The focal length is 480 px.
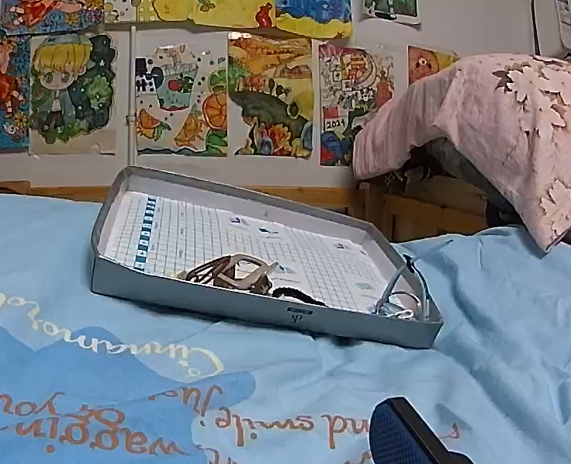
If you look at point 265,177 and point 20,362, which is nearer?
point 20,362

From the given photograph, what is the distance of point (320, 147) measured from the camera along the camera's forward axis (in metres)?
1.433

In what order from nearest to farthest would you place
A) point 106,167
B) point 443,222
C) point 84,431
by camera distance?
point 84,431 < point 443,222 < point 106,167

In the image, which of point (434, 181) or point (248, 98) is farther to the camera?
point (248, 98)

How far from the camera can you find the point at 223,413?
0.873 ft

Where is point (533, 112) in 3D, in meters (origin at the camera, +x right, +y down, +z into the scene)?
(0.453, -0.213, 0.755)

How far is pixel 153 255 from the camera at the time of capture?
1.499 ft

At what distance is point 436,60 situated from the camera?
149.5cm

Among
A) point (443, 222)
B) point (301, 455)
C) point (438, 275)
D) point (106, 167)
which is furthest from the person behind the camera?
point (106, 167)

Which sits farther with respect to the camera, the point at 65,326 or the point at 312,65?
the point at 312,65

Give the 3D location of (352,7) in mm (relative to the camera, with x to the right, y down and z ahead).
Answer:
(243, -701, 1388)

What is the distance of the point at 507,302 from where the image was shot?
52.0 cm

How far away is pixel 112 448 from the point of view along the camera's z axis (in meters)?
0.201

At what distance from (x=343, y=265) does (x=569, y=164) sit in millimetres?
461

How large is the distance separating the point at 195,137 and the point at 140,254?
3.063 feet

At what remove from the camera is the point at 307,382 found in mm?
335

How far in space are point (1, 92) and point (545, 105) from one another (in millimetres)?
1337

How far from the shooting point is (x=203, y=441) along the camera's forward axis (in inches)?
9.29

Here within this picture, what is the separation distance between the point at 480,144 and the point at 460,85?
0.141 m

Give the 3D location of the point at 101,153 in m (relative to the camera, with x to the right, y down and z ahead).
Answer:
(-0.510, -0.228, 1.262)

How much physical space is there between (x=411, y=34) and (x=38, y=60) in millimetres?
1163

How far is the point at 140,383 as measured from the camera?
0.284 m

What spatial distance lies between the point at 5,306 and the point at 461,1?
171.4 cm
